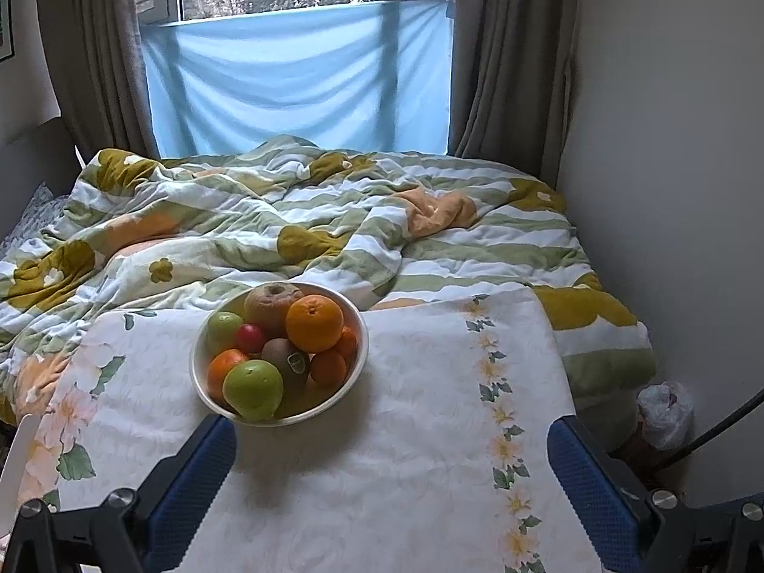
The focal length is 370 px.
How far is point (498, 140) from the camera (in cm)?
132.1
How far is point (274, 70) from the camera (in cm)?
123.1
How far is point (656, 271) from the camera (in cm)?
76.0
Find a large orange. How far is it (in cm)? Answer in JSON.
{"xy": [315, 319], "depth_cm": 36.1}
